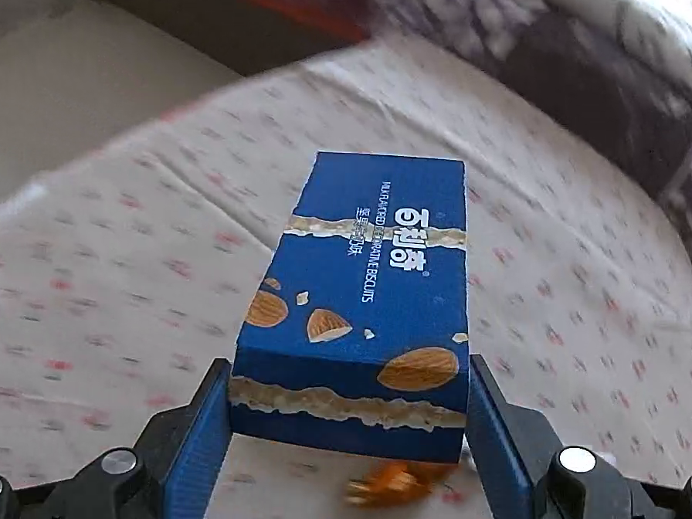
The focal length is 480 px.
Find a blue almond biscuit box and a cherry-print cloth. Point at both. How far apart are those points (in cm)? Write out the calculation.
Blue almond biscuit box: pixel (351, 355), depth: about 10.5 cm
Cherry-print cloth: pixel (85, 306), depth: about 28.8 cm
Gap across the image: about 18.0 cm
Depth gap = 28.8 - 10.5 = 18.3 cm
Total distance = sqrt(gap across the image^2 + depth gap^2) = sqrt(18.0^2 + 18.3^2) = 25.7 cm
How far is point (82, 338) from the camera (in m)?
0.275
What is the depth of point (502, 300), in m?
0.355
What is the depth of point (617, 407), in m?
0.314
